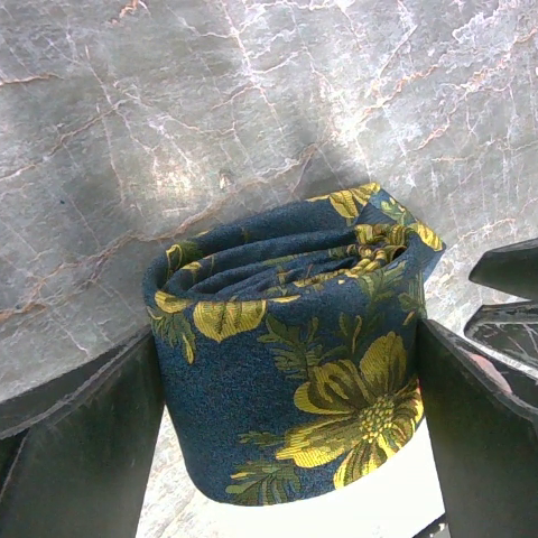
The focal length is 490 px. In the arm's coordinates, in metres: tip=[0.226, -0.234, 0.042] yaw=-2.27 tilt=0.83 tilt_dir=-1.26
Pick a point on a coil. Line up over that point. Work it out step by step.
Coil: pixel (297, 336)
Spot straight below the gripper: (291, 330)
Gap right in the image ≈ -0.016 m
Gap up in the image ≈ 0.010 m
Image right, in the arm's axes = (cos(yaw), sin(yaw)) = (cos(-2.27), sin(-2.27)) = (-0.644, -0.765)
Image up, in the arm's axes = (-sin(yaw), cos(yaw)) = (0.765, -0.644)
Move = gap right · image right + gap up · image up = -0.016 · (-0.644, -0.765) + 0.010 · (0.765, -0.644) = (0.018, 0.006) m
New position = tip + move = (0.226, -0.234) + (0.018, 0.006) = (0.244, -0.228) m
Length of the move = √(0.018² + 0.006²) = 0.019 m
Already lined up (within 0.02 m)? 0.019 < 0.02, so yes
